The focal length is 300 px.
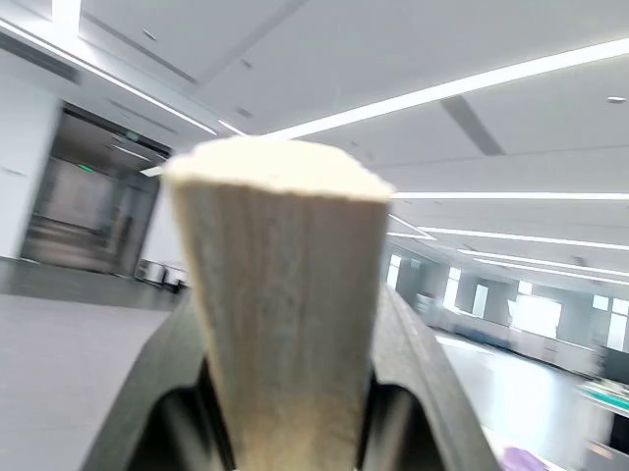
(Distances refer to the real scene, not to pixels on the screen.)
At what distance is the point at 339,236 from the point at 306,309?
0.015m

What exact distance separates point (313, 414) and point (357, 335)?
0.80 inches

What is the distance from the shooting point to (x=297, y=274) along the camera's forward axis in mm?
52

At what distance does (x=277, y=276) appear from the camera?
5.2 cm

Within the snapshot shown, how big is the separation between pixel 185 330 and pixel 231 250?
0.026m

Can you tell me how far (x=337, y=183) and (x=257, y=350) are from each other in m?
0.034

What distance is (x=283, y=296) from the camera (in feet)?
0.173

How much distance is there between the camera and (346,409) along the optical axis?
6.0 cm

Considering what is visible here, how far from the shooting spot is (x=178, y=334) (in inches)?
2.49

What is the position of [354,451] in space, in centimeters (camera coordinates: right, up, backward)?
(0.9, -4.3, -6.3)

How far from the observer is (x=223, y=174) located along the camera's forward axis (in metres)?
0.046

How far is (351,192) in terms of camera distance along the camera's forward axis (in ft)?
0.157

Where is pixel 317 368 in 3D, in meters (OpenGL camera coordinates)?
(0.001, -0.023, -0.057)

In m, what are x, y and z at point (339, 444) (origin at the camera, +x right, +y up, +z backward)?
(0.006, -0.041, -0.063)

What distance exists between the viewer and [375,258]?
51 mm

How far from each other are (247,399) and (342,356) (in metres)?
0.021

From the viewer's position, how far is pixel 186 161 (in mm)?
47
